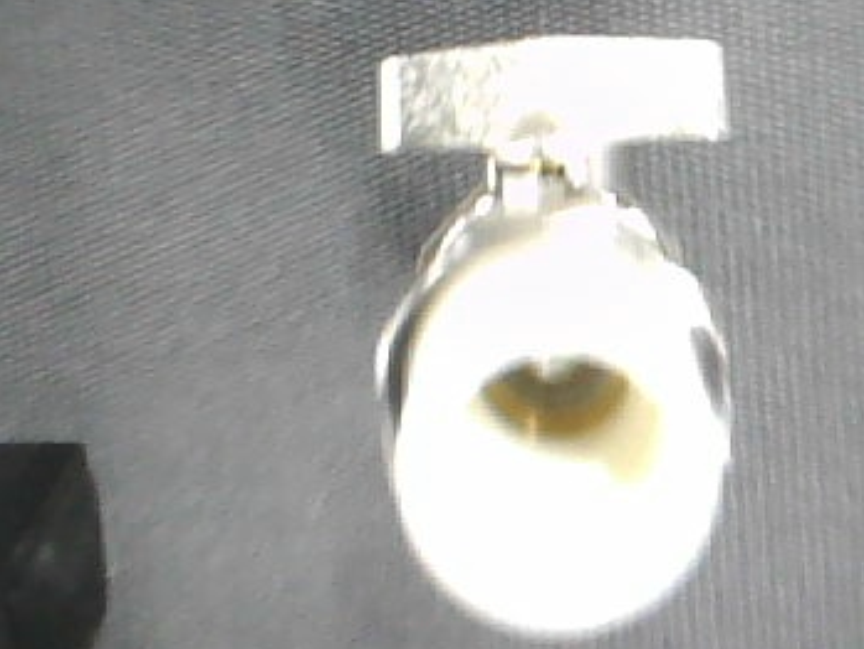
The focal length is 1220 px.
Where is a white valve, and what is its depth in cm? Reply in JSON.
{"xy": [550, 350], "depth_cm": 13.2}
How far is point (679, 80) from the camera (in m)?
0.16
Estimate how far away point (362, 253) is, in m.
0.22
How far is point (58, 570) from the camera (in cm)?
10.3
